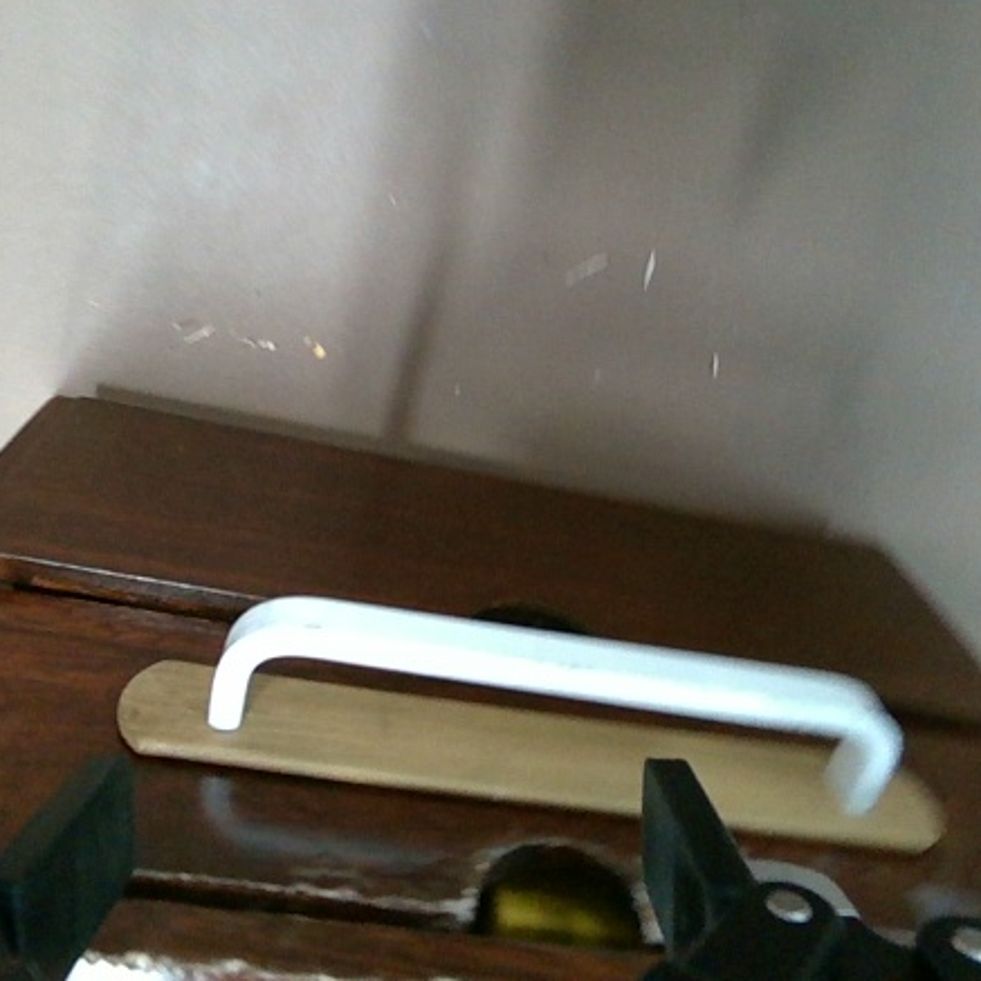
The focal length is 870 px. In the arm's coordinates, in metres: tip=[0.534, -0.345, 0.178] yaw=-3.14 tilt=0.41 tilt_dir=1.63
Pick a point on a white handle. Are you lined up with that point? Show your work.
White handle: at (292, 627)
Spot straight below the gripper: (399, 382)
Offset right in the image ~ -0.020 m
Offset up in the image ~ 0.013 m, after correcting for the viewing angle (in raw pixels, the point is below the landing spot)
Image right, in the arm's axes = (cos(yaw), sin(yaw)) = (cos(-3.14), sin(-3.14)) = (-1.000, -0.002)
Image up, in the arm's axes = (-sin(yaw), cos(yaw)) = (0.002, -1.000)
Move = offset right * image right + offset up * image up = -0.020 * (-1.000, -0.002) + 0.013 * (0.002, -1.000) = (0.020, -0.013) m
Target = tip + move = (0.534, -0.345) + (0.020, -0.013) = (0.554, -0.358) m
Length of the move = sqrt(0.020**2 + (-0.013)**2) = 0.024 m
Lined up (within 0.02 m)? 0.024 >= 0.02, so no
